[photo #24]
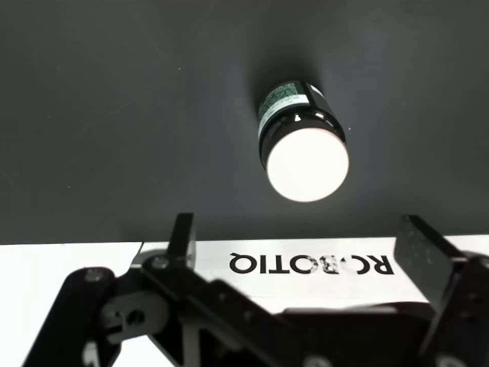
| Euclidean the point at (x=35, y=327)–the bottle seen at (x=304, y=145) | 48 cm. |
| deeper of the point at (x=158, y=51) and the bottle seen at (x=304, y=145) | The point at (x=158, y=51). |
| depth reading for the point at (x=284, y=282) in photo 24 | 37 cm. |
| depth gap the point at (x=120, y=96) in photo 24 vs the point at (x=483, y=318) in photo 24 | 26 cm. |
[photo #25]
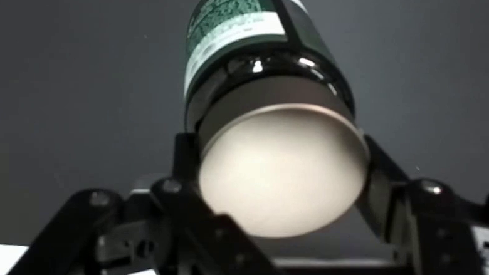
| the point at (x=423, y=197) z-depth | 12 cm. |
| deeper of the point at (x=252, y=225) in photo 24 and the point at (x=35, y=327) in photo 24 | The point at (x=35, y=327) in photo 24. |
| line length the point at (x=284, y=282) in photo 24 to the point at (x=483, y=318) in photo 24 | 29 cm. |
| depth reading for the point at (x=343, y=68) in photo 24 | 34 cm. |
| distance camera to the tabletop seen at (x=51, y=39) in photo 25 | 40 cm. |
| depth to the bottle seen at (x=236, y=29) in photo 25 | 18 cm. |
